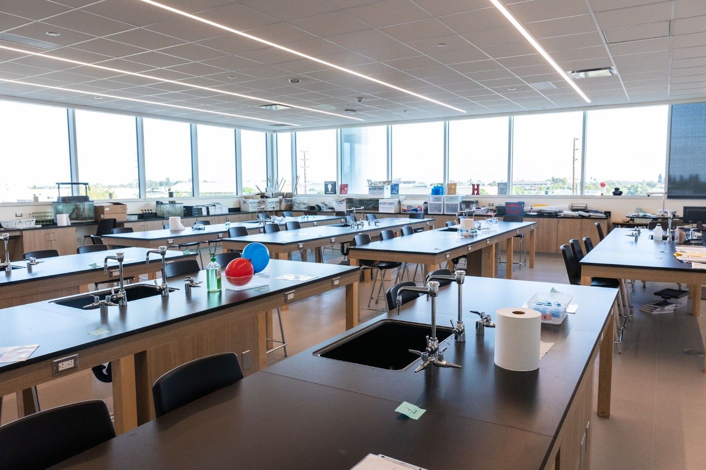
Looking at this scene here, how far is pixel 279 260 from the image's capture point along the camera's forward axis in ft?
13.9

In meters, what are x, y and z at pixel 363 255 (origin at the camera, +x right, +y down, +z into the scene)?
(0.11, 0.22, 5.29)

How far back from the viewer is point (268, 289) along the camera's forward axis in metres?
3.06

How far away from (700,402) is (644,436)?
0.71 m

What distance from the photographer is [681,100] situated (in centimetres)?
883

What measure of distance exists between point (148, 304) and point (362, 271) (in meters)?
4.61

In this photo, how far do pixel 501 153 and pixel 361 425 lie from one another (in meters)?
10.2

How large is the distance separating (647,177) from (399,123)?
5.28 meters

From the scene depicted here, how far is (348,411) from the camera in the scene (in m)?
1.41

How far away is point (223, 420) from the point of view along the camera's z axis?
1.37m

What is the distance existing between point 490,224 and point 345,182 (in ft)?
18.9

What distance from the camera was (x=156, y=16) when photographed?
4.43 m

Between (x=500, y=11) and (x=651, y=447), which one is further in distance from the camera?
(x=500, y=11)

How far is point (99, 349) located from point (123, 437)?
0.92 meters

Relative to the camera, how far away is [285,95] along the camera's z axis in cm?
826

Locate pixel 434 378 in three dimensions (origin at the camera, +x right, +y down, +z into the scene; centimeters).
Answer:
(27, 48, 163)

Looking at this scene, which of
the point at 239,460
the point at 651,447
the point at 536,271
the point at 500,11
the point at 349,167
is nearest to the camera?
the point at 239,460

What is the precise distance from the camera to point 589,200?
9.80 m

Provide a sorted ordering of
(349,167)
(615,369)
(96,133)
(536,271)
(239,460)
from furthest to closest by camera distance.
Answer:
1. (349,167)
2. (96,133)
3. (536,271)
4. (615,369)
5. (239,460)

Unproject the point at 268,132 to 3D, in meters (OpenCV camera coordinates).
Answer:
(-2.31, -2.79, 13.35)

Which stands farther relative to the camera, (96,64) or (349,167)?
(349,167)

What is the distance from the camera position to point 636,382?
3451 millimetres

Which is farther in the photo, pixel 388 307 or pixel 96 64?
pixel 96 64
